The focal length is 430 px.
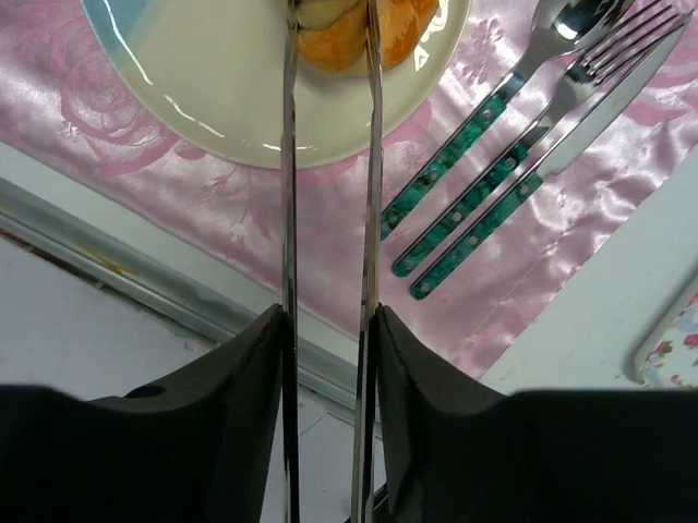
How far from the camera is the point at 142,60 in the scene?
23.8 centimetres

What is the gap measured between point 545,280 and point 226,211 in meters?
0.230

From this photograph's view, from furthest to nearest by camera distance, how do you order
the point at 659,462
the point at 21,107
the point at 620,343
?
1. the point at 620,343
2. the point at 21,107
3. the point at 659,462

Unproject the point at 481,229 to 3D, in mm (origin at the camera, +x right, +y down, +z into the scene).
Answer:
(89, -26, 288)

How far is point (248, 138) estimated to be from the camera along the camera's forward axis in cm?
25.8

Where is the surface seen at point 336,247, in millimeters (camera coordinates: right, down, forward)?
(-9, -14, 293)

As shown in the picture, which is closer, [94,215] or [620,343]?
[94,215]

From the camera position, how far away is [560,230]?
293 millimetres

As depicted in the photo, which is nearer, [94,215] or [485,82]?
[485,82]

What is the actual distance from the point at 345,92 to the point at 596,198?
0.181 meters

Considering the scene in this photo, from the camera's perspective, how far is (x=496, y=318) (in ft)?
1.053

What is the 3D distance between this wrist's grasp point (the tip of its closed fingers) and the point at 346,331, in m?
0.174

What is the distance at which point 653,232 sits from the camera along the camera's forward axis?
300 mm

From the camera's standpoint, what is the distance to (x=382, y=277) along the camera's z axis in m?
0.303

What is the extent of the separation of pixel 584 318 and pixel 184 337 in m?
0.303

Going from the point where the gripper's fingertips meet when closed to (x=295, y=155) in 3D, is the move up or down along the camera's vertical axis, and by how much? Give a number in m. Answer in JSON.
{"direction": "up", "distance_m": 0.085}

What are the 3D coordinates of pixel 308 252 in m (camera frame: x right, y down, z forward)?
(-0.028, -0.011, 0.293)

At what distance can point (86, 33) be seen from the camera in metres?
0.234

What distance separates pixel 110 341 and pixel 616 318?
38.4cm

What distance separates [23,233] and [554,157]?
0.350 m

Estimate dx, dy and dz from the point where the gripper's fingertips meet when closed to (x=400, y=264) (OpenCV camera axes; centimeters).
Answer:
(4.2, -1.9, 14.7)

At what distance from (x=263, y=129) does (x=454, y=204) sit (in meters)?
0.130

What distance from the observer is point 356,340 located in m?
0.325

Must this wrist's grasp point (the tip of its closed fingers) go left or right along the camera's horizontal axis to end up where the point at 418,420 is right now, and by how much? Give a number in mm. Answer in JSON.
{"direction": "right", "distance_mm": 17}

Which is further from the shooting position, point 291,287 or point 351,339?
point 351,339

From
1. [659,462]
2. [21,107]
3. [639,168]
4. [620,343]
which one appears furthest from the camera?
[620,343]

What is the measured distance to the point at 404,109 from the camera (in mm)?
252
